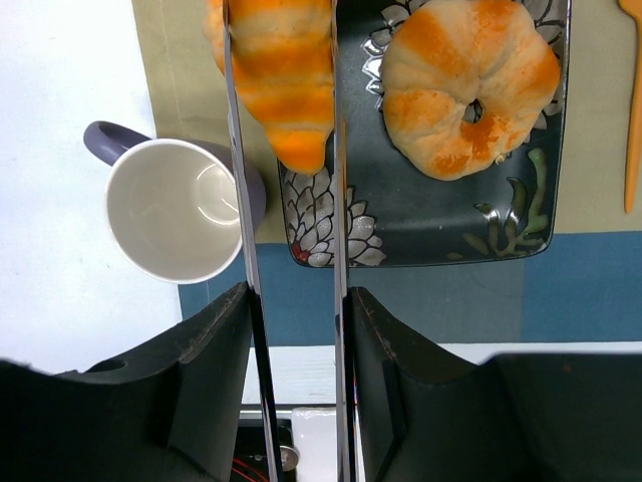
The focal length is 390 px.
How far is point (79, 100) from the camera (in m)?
0.302
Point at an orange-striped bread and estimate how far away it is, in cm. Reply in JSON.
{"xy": [285, 80], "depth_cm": 19.2}
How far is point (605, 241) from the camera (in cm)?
29.9
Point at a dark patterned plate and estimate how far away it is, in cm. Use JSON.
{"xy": [522, 221], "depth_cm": 28.3}
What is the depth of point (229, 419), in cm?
11.5
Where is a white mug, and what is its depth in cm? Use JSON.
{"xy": [171, 212], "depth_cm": 27.1}
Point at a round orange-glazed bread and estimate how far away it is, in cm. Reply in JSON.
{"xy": [469, 85], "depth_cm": 23.1}
